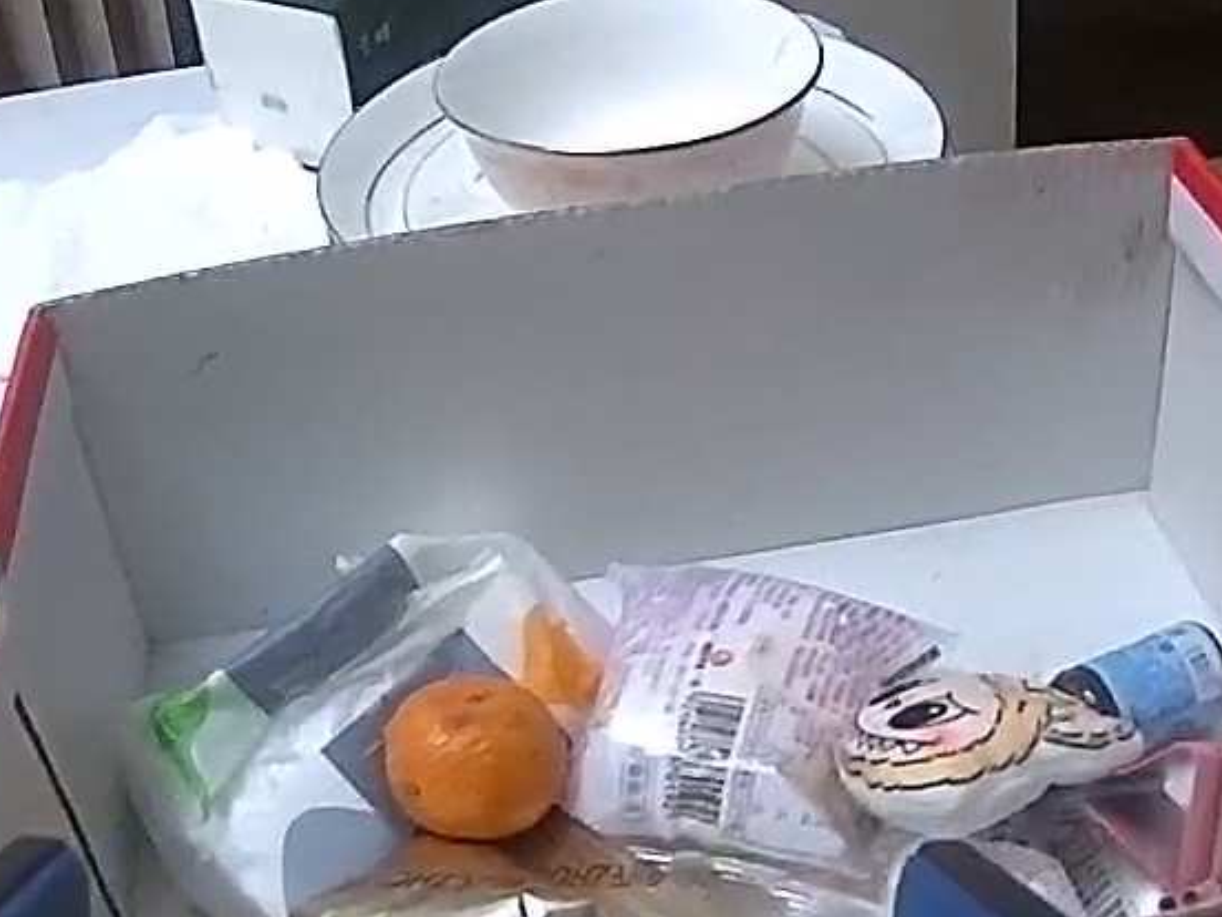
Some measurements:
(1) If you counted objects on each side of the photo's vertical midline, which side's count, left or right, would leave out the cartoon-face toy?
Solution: left
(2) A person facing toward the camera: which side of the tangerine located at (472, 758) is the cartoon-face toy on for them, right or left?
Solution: left
